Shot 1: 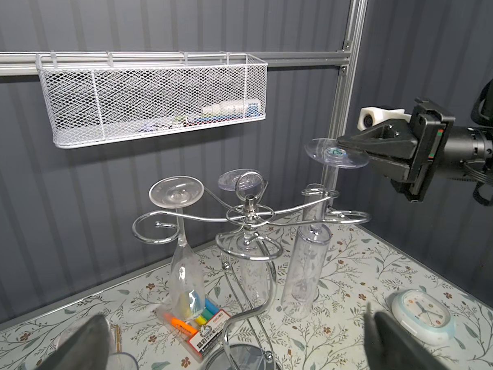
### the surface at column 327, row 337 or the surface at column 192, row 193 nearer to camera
The surface at column 192, row 193.

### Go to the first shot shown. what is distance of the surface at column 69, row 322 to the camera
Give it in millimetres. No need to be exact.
Approx. 556 millimeters.

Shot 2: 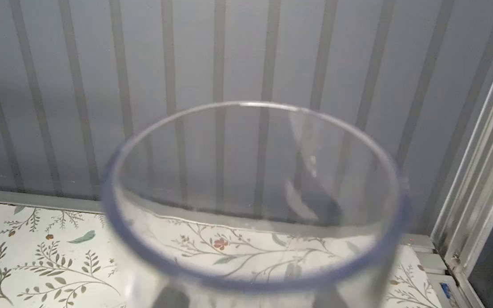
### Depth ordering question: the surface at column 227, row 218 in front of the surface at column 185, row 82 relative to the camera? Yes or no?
Yes.

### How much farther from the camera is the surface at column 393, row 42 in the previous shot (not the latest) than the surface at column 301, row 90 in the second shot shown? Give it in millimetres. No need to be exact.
388 millimeters.

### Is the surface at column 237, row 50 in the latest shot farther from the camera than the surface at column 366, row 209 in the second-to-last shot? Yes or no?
No.

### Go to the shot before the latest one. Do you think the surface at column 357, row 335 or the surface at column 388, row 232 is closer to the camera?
The surface at column 357, row 335.

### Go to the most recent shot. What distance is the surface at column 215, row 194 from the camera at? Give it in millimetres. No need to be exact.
Approx. 89 millimeters.

